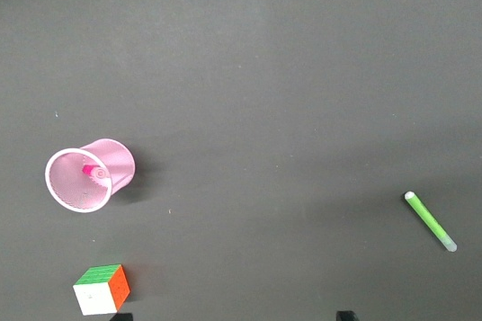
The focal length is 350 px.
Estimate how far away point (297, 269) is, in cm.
60.8
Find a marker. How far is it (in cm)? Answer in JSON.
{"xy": [412, 198], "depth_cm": 54.2}
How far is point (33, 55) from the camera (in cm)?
50.1
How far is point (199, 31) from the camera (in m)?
0.48
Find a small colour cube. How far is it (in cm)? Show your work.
Location: (102, 289)
Endpoints: (98, 266), (104, 313)
Size in the image = √((104 − 98)² + (313 − 266)²) = 47 px
Physical size ≈ 8.3 cm
Distance from the camera = focal length × physical size ÷ size in the image = 350 × 8.3 ÷ 47 = 61.8 cm
